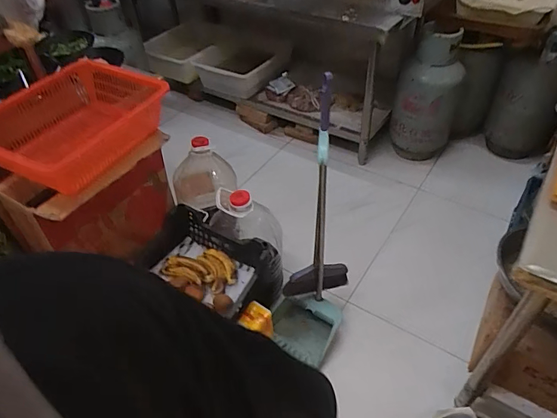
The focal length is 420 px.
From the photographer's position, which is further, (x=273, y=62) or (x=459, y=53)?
(x=273, y=62)

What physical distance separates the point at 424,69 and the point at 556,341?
1357 millimetres

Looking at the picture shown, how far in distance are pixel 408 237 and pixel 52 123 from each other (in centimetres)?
149.0

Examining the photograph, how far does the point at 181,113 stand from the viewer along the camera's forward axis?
2.54m

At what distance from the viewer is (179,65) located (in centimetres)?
234.1

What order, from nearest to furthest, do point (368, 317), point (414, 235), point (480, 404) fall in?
point (480, 404) < point (368, 317) < point (414, 235)

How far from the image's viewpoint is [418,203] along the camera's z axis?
2.05 meters

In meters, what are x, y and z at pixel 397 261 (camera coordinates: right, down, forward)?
(0.526, 0.230, 1.834)

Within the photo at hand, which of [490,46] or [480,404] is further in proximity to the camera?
[490,46]

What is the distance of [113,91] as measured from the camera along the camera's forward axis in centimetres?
110.0

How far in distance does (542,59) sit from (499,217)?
80.4cm

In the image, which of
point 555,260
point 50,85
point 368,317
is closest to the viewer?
point 555,260

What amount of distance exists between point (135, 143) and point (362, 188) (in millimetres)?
1328

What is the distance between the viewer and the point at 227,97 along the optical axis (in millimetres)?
2440

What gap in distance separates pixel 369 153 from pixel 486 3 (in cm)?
88.3

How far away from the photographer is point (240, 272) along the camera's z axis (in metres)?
1.37

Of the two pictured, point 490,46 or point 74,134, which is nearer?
point 74,134

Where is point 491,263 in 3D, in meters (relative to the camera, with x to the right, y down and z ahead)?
(0.871, 0.223, 1.700)

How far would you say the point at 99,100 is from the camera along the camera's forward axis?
1.12m

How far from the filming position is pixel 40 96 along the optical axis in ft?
3.48

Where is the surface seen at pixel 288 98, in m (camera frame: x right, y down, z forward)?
(0.058, -0.622, 2.350)

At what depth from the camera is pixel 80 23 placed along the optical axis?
2.05 meters

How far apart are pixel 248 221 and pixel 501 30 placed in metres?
1.44
